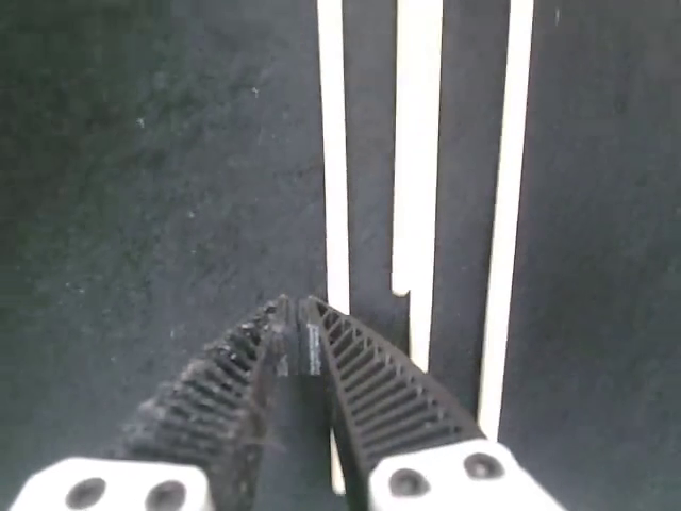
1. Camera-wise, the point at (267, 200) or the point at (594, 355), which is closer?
the point at (267, 200)
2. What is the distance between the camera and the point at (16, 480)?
5.3 inches
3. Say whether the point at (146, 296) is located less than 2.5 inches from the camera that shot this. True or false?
false
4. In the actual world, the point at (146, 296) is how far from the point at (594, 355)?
5.4 inches
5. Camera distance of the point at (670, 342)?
6.2 inches
